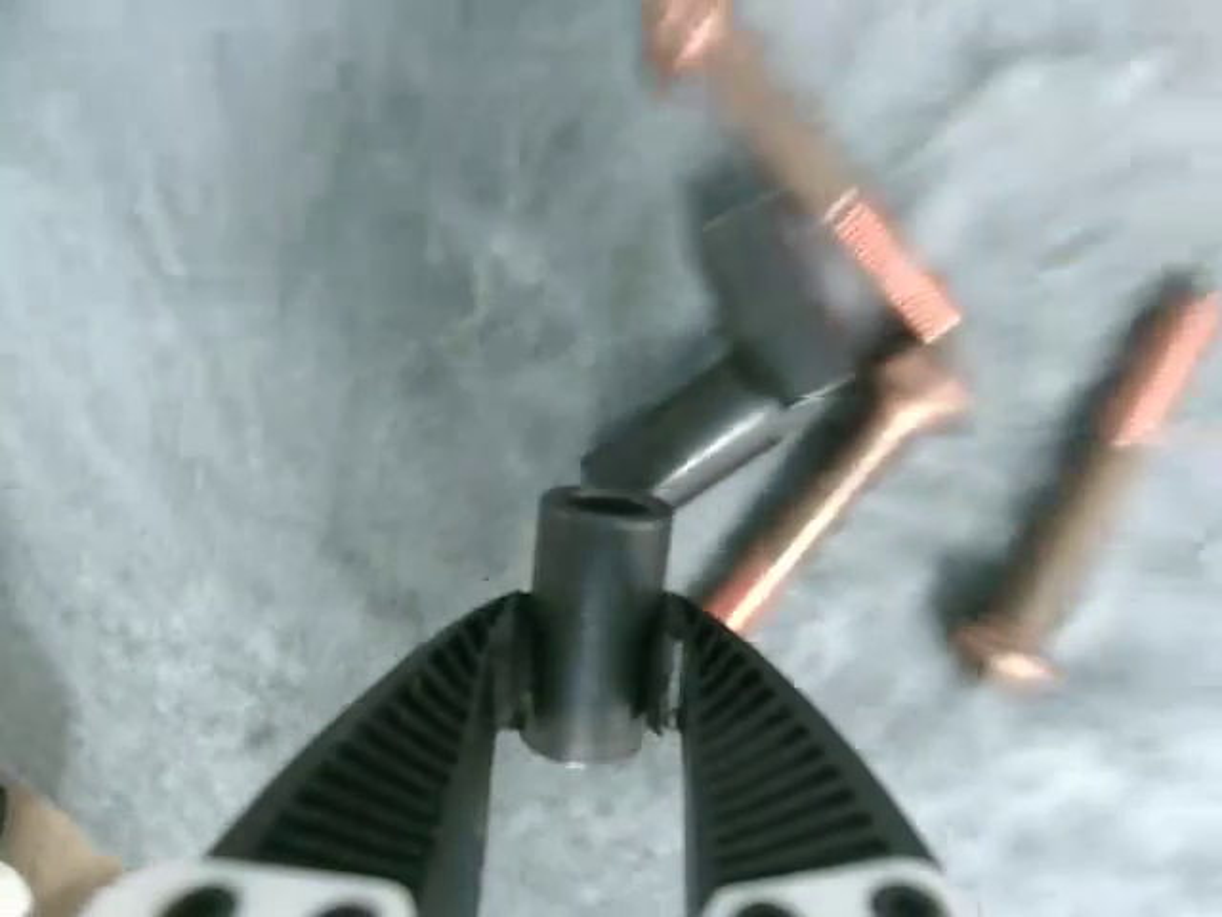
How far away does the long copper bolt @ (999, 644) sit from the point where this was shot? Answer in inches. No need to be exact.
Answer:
6 in.
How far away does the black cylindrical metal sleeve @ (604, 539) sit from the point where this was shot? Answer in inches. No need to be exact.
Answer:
5 in.
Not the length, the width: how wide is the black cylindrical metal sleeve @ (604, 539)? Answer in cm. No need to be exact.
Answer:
2 cm.
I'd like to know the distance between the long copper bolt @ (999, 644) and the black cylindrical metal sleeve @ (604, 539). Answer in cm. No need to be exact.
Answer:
8 cm.
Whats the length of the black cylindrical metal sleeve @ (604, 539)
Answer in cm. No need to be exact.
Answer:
4 cm.
